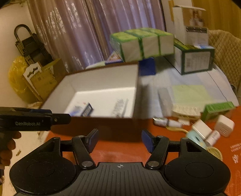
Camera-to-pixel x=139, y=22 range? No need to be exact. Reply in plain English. The z-distance from the camera to pixel x=139, y=22 is 109 cm.
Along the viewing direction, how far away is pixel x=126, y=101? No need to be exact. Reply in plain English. The distance between the camera and pixel x=126, y=101 comes out to 41 cm.
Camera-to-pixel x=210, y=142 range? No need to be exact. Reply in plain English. The estimated depth of pixel x=210, y=142 from the camera is 20 cm.
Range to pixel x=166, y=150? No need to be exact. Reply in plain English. In camera coordinates, pixel x=166, y=150 has a depth of 7 cm.
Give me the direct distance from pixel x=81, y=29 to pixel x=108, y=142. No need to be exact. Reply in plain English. The estimated distance from pixel x=108, y=142 to pixel x=81, y=29 is 155 cm.
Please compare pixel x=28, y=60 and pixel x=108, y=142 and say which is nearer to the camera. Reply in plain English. Between pixel x=28, y=60 and pixel x=108, y=142, the one closer to the camera is pixel x=108, y=142.
